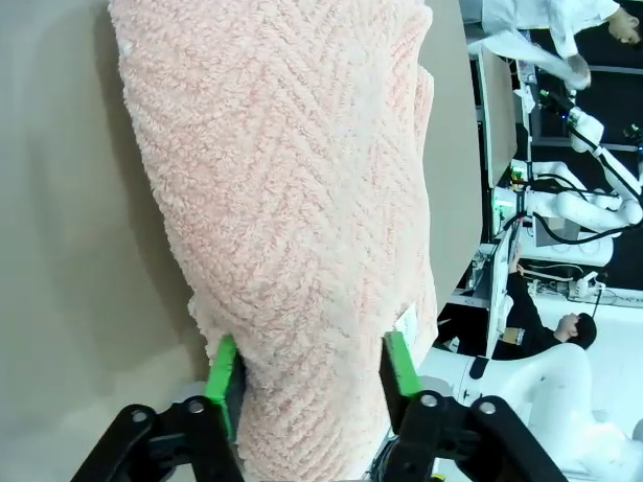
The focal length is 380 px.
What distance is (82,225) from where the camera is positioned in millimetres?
119

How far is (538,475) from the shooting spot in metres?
0.072

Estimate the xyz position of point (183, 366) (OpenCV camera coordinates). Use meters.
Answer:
(-0.063, 0.058, 0.161)

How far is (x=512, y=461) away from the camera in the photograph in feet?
0.258

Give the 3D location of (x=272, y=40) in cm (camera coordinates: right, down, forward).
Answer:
(-1.6, -6.7, 11.3)

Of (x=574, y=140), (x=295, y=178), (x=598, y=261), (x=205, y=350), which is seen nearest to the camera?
(x=295, y=178)

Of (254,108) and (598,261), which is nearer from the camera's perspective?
(254,108)

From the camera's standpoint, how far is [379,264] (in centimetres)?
19.3

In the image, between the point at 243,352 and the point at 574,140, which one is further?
the point at 574,140

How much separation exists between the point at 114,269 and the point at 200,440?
0.078 meters

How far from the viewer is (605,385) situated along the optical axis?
6.992 ft

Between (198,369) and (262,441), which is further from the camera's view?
(198,369)

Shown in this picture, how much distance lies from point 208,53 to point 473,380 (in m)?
0.645

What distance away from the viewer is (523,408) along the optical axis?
0.545 meters

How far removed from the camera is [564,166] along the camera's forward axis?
1.913 meters

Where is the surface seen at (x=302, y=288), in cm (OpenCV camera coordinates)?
(-0.6, 1.6, 12.9)

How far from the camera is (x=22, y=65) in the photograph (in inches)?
3.56

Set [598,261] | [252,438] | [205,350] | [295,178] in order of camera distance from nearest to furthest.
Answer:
[295,178]
[252,438]
[205,350]
[598,261]

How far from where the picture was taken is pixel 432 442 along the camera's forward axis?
8.7 cm

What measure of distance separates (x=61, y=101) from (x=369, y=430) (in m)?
0.196

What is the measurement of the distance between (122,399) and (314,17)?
0.169 metres

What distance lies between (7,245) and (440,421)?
0.146 metres

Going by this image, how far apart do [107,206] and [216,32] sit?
75 millimetres
